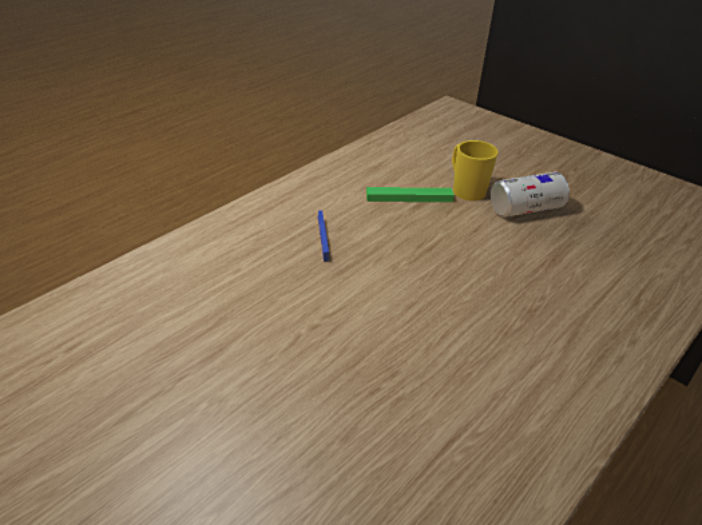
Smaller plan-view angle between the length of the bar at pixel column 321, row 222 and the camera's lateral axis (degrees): 83
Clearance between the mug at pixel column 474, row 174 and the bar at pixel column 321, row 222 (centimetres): 26.6
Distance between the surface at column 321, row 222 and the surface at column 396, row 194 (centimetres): 17.0
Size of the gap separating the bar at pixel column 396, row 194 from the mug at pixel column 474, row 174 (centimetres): 0.8
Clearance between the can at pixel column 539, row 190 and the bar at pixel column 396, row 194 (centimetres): 6.5
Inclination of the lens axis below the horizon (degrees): 40
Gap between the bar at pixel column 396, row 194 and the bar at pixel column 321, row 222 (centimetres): 10.3
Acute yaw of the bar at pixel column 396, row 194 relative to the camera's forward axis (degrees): 86
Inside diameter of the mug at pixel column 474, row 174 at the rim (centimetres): 6.5
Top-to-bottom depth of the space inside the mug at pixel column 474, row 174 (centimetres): 8.7
